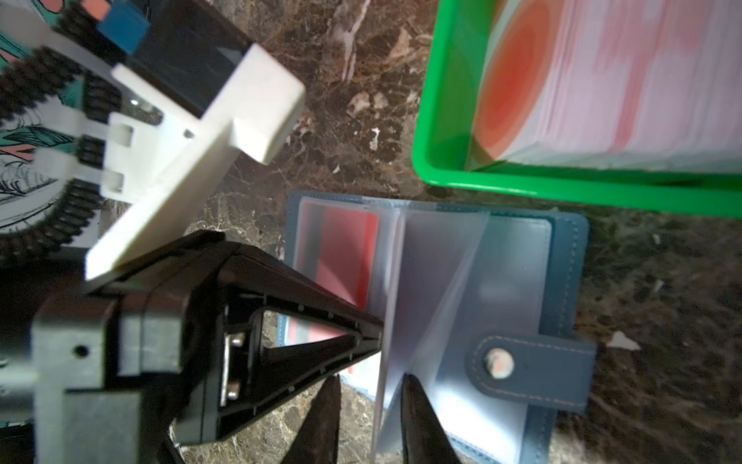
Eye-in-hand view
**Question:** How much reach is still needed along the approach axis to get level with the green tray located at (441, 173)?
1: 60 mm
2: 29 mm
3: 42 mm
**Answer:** 2: 29 mm

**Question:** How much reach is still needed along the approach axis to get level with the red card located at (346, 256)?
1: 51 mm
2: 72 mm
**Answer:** 2: 72 mm

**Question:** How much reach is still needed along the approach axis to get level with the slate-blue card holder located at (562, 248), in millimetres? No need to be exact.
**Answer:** 25 mm.

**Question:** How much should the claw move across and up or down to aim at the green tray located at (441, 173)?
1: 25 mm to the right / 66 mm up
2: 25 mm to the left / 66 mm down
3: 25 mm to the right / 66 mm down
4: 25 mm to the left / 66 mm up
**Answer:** 1: 25 mm to the right / 66 mm up

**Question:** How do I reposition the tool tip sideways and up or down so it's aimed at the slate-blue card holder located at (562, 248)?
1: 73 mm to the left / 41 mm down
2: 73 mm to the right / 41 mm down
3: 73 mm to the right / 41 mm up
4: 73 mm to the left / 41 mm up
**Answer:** 3: 73 mm to the right / 41 mm up

